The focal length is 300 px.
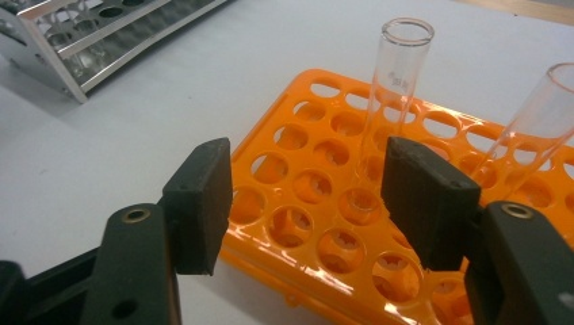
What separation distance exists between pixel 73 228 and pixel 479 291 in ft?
0.658

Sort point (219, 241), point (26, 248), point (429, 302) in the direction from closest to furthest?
point (219, 241) → point (429, 302) → point (26, 248)

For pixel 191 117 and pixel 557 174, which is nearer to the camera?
pixel 557 174

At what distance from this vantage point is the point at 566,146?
0.147 m

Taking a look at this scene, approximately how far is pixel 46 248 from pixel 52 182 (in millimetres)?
48

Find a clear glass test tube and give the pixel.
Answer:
(394, 84)

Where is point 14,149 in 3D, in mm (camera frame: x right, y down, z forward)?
(-194, -9, 208)

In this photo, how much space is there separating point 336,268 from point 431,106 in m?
0.109

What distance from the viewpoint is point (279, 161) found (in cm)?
14.6

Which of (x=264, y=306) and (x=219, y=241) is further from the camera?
(x=264, y=306)

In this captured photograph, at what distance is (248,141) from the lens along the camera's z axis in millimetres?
150

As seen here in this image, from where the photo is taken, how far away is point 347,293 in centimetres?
10.7

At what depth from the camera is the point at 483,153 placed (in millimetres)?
146

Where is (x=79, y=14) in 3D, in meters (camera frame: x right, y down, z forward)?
(-0.153, -0.109, 0.215)

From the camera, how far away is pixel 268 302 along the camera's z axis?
149 millimetres

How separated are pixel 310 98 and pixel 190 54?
0.165 metres

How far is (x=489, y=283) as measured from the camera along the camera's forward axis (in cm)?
6.4

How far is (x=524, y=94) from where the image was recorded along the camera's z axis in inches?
9.74
